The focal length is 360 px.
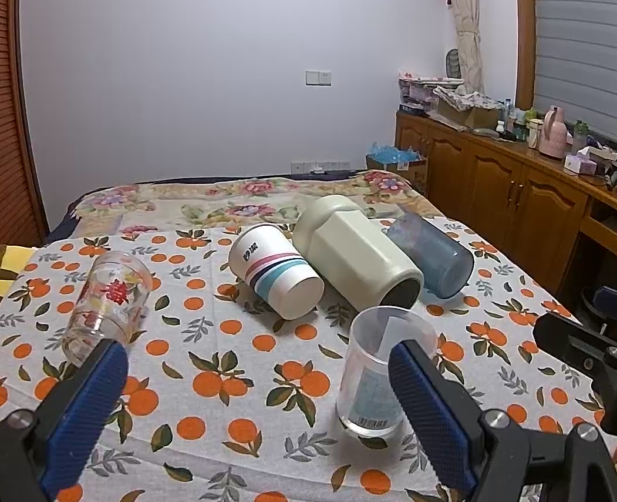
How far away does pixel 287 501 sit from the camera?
0.19 m

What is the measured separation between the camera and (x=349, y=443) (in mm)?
230

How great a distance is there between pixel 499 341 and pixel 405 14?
2.49 m

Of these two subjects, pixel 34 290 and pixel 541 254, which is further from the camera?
pixel 541 254

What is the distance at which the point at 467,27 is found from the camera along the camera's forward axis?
6.033 ft

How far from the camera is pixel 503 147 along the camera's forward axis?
60.15 inches

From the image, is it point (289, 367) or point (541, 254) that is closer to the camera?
point (289, 367)

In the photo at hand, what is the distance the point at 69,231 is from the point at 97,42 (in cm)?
137.8

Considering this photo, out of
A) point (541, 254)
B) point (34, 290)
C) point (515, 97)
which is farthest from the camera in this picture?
point (515, 97)

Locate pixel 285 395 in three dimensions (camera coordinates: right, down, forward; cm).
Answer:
(-1.6, 11.2, 26.4)

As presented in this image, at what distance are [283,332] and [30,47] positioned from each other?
232.6 cm

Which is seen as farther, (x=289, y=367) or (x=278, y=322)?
(x=278, y=322)

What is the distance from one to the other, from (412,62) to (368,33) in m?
0.40

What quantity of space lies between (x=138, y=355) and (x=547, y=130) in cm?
182.3

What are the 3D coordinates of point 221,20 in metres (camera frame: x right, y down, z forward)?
(-0.469, -1.361, 1.769)

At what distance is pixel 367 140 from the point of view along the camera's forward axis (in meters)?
2.44

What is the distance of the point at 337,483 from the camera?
7.87 inches

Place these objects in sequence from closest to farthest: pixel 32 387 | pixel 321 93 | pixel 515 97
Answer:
pixel 32 387
pixel 515 97
pixel 321 93

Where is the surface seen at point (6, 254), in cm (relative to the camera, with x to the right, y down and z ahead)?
(-56.4, 0.9, 50.5)

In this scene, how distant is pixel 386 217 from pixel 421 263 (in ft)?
3.02

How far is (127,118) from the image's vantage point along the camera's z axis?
6.122 ft

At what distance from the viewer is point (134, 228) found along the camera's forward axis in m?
1.03

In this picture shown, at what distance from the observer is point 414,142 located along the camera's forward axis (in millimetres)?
2235
